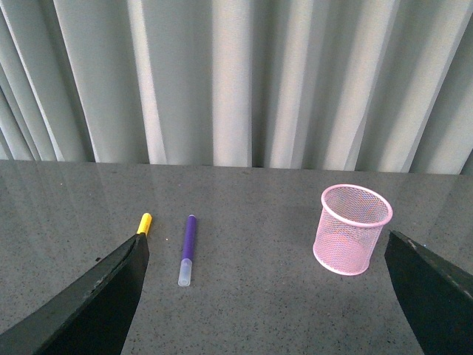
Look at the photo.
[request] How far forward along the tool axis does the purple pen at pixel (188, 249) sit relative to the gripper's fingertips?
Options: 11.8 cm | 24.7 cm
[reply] 24.7 cm
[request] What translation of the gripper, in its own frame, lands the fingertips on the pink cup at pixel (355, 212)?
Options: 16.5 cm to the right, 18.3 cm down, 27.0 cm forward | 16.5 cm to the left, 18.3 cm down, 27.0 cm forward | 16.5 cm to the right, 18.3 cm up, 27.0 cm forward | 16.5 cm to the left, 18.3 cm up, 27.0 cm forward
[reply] 16.5 cm to the right, 18.3 cm down, 27.0 cm forward
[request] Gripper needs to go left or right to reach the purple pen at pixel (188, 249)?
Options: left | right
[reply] left
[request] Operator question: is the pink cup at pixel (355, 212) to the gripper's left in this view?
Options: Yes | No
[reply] No
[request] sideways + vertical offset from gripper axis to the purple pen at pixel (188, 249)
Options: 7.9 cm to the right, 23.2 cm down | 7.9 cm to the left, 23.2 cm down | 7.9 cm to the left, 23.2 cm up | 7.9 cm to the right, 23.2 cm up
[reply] 7.9 cm to the left, 23.2 cm down
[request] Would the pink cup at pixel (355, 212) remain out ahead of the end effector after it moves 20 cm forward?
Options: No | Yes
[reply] Yes
